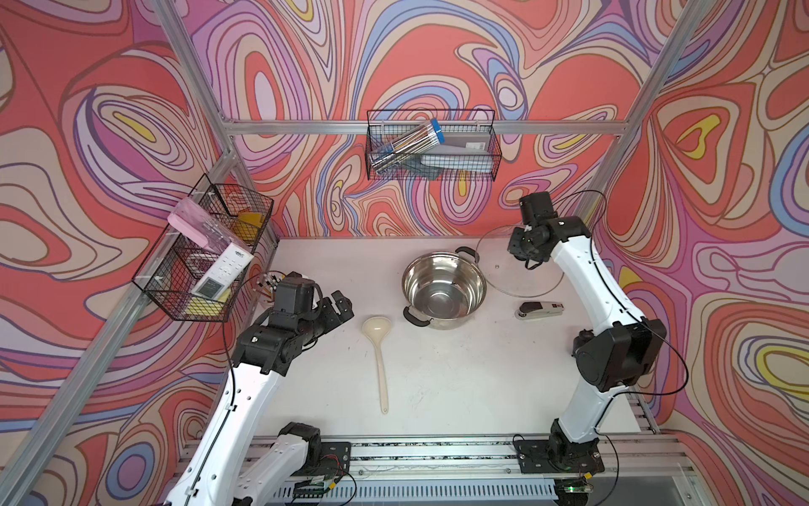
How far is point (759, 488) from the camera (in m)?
0.597
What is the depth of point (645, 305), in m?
0.858
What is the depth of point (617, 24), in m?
0.748
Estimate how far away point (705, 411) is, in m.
0.701
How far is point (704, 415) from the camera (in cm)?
69.9
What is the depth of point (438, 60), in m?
0.810
